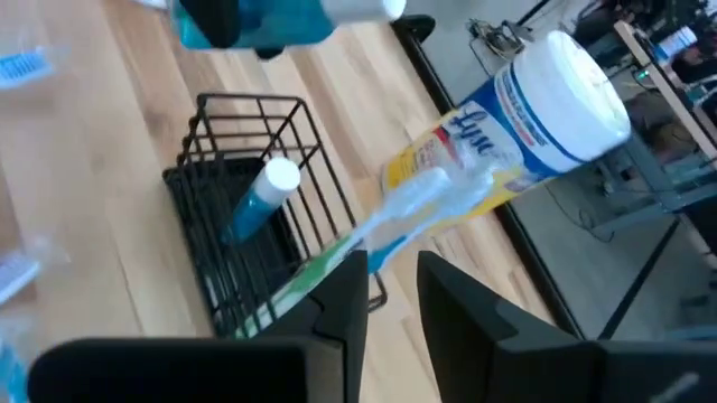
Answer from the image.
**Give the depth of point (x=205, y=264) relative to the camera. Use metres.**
Approximately 0.262 metres.

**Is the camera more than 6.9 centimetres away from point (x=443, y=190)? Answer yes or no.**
Yes.

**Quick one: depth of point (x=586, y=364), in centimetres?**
Approximately 3.7 centimetres.

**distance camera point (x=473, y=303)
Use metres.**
Approximately 0.071 metres.

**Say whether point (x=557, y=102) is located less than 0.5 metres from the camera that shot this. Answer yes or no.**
Yes.

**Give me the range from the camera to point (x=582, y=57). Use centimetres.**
Approximately 28.8 centimetres.

